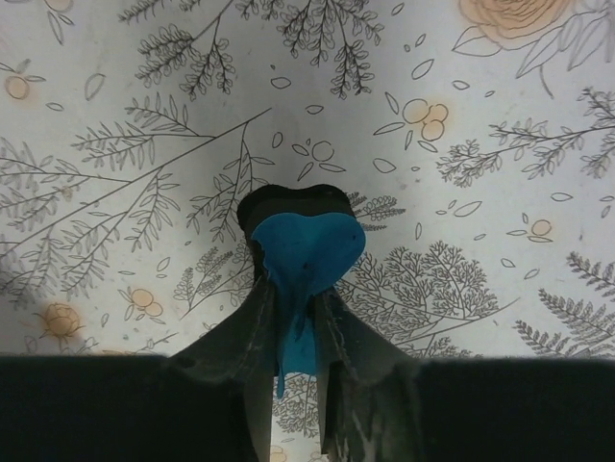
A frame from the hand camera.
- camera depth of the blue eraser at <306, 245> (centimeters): 12.5
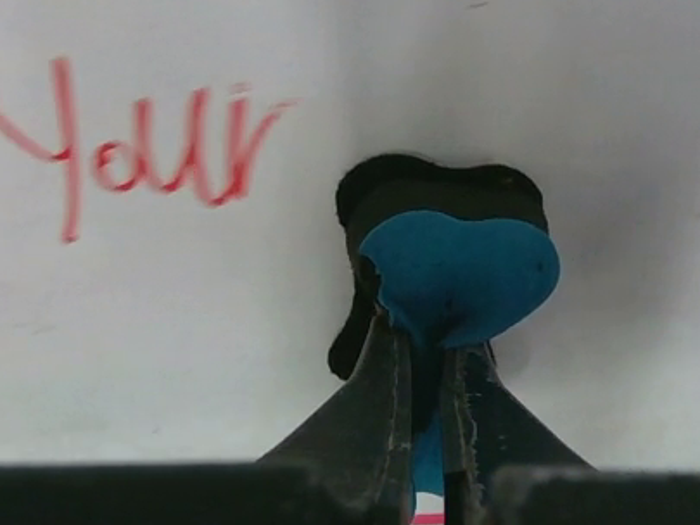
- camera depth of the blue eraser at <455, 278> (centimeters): 12.4
